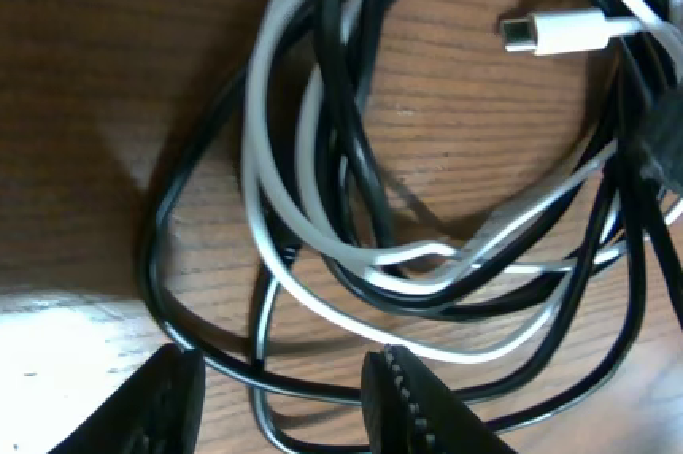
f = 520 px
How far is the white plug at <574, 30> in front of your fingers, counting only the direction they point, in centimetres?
That'd be 5.6 centimetres.

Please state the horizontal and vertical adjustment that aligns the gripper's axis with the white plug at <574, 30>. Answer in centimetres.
In the gripper's frame, pointing the fingers straight at the white plug at <574, 30> calls for a shift of 7.0 centimetres to the right and 5.3 centimetres up.

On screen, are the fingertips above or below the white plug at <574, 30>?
The fingertips appear below the white plug at <574, 30> in the picture.

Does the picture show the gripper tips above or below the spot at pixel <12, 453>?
The gripper tips appear above the spot at pixel <12, 453> in the picture.

